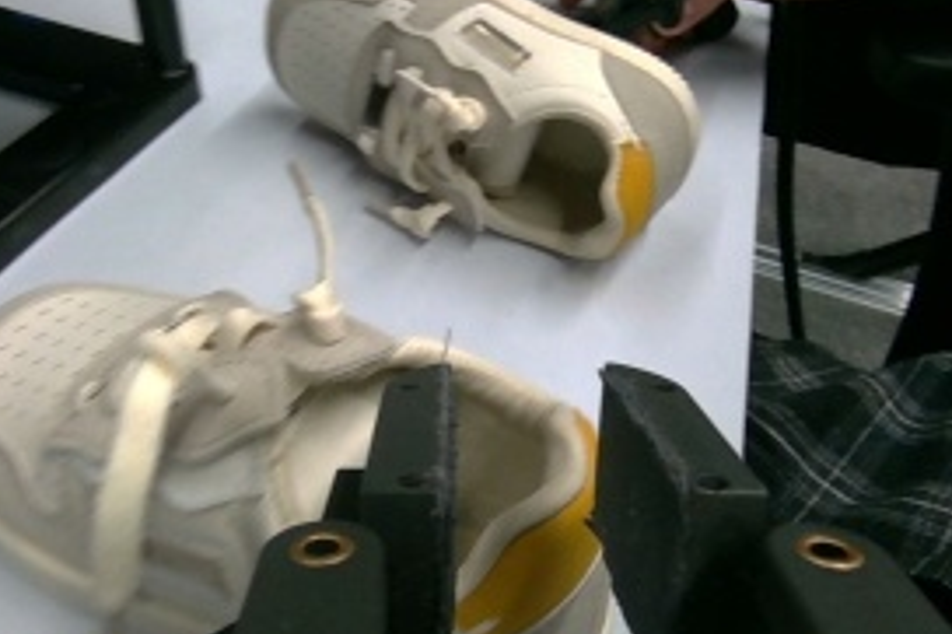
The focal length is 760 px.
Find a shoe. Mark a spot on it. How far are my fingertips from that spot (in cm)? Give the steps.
Where the fingertips would meet: at (527, 429), depth: about 11.4 cm
Shoe: at (526, 120), depth: about 23.4 cm
Ahead = object depth - fingertip depth = 23.4 - 11.4 = 12.0 cm
Right of the fingertips: about 1.0 cm
Down from the fingertips: about -8.7 cm
Distance = sqrt(ahead^2 + right^2 + down^2) = sqrt(12.0^2 + 1.0^2 + (-8.7)^2) = 14.9 cm
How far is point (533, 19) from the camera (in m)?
0.252
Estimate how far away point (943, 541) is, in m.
0.253
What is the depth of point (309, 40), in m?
0.267
